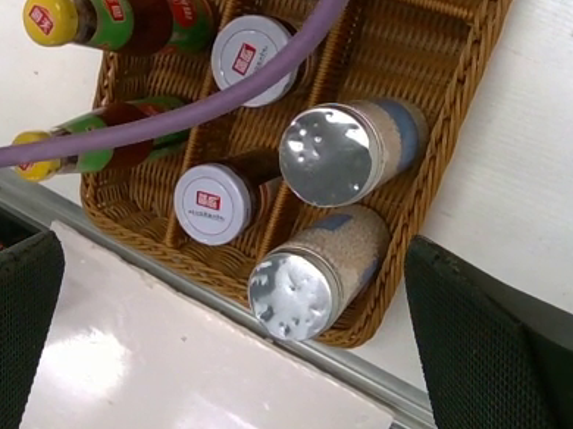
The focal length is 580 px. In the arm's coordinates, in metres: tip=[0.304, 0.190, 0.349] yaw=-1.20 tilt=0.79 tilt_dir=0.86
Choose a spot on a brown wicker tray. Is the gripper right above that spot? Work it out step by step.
Brown wicker tray: at (413, 40)
Spot straight below the gripper: (422, 131)
Gap right in the image ≈ -0.018 m
Gap up in the image ≈ 0.064 m
Image right, in the arm's axes = (cos(yaw), sin(yaw)) = (cos(-1.20), sin(-1.20)) = (0.362, -0.932)
Image up, in the arm's axes = (-sin(yaw), cos(yaw)) = (0.932, 0.362)
Move = gap right * image right + gap up * image up = -0.018 * (0.362, -0.932) + 0.064 * (0.932, 0.362) = (0.053, 0.040) m
New position = tip + move = (0.304, 0.190) + (0.053, 0.040) = (0.357, 0.230) m
Length of the move = sqrt(0.053^2 + 0.040^2) = 0.066 m
Lined up (within 0.02 m)? 0.066 >= 0.02, so no
